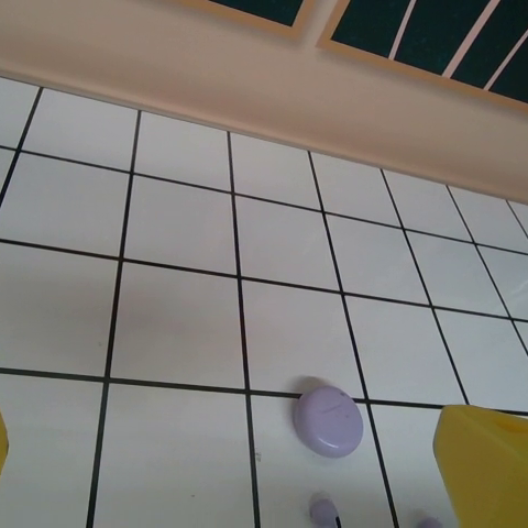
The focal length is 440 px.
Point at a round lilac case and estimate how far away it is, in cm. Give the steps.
Position in the image: (329, 419)
Edges: (298, 437), (357, 407)
Size in the image = √((357 − 298)² + (437 − 407)²) = 66 px
True size ≈ 4.8 cm
Distance = focal length × true size ÷ size in the image = 440 × 4.8 ÷ 66 = 32.0 cm
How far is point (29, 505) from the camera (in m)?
0.23
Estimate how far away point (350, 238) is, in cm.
44.5
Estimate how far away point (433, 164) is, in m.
0.58
